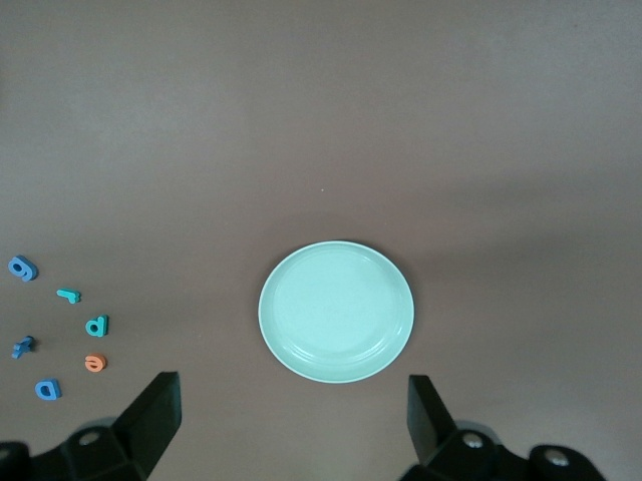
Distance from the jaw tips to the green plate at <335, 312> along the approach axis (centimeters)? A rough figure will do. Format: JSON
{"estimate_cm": 34}
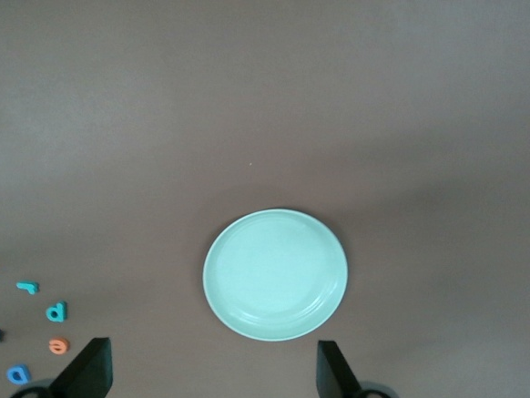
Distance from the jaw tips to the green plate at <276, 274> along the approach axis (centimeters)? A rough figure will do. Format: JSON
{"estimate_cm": 34}
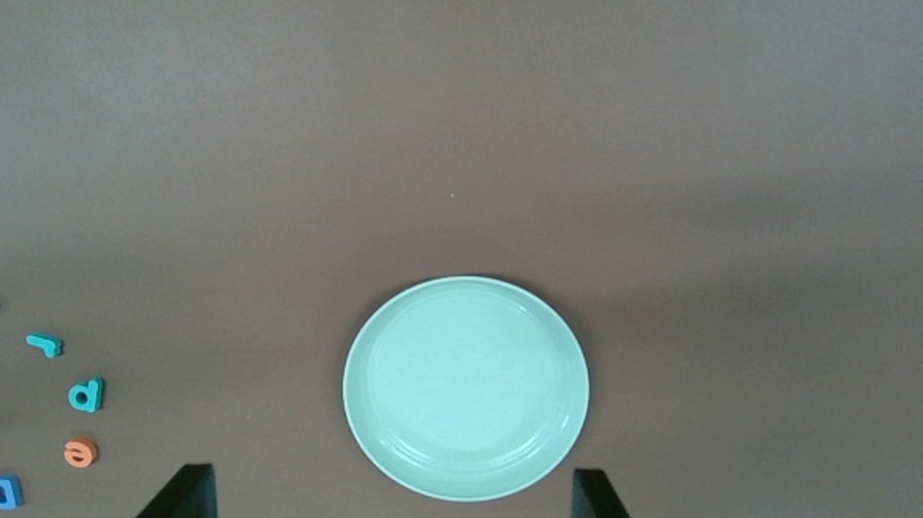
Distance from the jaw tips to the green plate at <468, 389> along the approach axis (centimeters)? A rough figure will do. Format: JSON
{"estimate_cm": 34}
